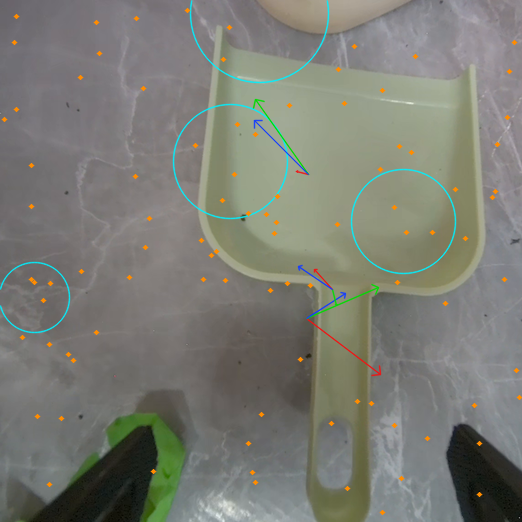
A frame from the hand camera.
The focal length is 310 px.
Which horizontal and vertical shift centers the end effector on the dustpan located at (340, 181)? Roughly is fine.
Right 2 centimeters and up 6 centimeters
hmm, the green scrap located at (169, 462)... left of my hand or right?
Left
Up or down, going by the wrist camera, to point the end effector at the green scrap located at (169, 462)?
Down
